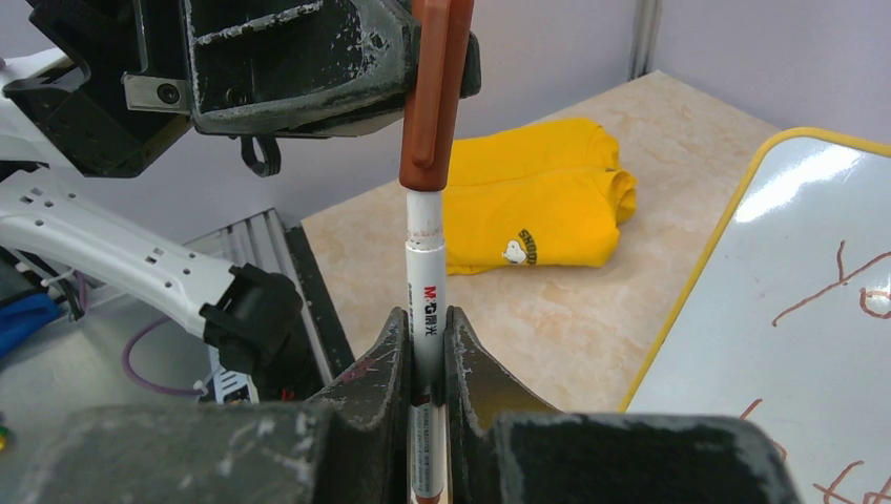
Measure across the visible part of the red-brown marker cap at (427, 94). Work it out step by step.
Real size ≈ 1.1 cm
Opposite edges: (408, 93), (459, 97)
Size in the image = √((459 − 408)² + (97 − 93)²) = 51 px
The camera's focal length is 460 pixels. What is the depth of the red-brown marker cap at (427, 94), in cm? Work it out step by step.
Distance = focal length × real size ÷ size in the image = 460 × 1.1 ÷ 51 = 9.9 cm
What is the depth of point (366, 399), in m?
0.079
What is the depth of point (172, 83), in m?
0.136
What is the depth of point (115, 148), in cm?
23.8
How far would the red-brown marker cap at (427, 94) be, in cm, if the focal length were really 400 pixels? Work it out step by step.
Distance = focal length × real size ÷ size in the image = 400 × 1.1 ÷ 51 = 8.6 cm
